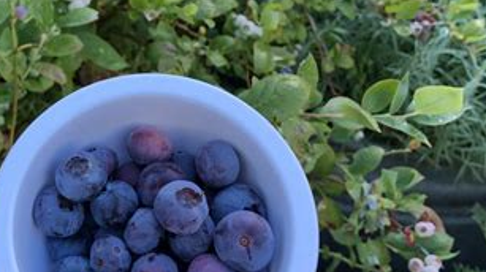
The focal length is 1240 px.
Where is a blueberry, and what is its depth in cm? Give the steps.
Pixel: (244, 241)
Edges: (224, 217), (265, 264)
Apparent span = sqrt((265 - 224)**2 + (264 - 217)**2) = 62 px
Actual span ~ 1.7 cm
Depth = focal length * actual span / apparent span = 1240 * 1.7 / 62 = 34.0 cm
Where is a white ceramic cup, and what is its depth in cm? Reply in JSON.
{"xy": [113, 128], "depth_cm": 35.9}
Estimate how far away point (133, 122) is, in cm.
36.1
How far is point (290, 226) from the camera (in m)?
0.337
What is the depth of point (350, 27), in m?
0.534
